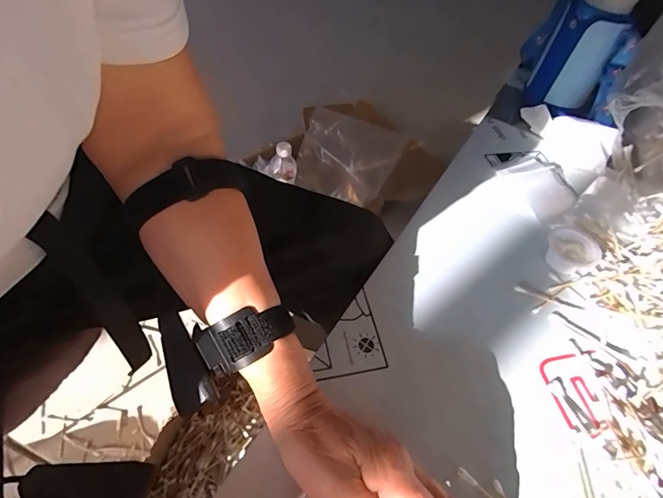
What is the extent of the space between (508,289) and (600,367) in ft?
0.343

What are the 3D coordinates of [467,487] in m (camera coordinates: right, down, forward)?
(0.101, 0.177, 0.313)

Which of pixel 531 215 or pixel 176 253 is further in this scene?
pixel 531 215

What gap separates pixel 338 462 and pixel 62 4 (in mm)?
269

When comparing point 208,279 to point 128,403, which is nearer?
point 208,279

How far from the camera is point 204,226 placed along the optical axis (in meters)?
0.277

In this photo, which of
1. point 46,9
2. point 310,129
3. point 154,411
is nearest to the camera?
point 46,9

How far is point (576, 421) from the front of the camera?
0.347m

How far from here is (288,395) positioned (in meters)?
0.278

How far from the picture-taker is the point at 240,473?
0.331 m

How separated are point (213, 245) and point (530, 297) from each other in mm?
319

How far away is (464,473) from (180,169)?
300 millimetres

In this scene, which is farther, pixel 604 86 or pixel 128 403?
pixel 128 403

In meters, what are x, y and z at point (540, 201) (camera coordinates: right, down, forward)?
(0.259, -0.060, 0.506)

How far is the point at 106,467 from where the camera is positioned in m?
0.276

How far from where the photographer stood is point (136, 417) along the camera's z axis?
29.08 inches

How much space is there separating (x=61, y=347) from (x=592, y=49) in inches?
29.62

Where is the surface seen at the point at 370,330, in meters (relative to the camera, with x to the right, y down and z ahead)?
(0.036, 0.075, 0.385)

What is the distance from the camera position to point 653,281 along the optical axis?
423mm

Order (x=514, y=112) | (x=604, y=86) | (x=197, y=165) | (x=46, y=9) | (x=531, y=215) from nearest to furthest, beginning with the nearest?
(x=46, y=9), (x=197, y=165), (x=531, y=215), (x=604, y=86), (x=514, y=112)

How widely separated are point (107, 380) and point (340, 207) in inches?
23.36

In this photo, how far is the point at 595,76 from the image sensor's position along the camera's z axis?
58.7cm

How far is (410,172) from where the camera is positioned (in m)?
1.349
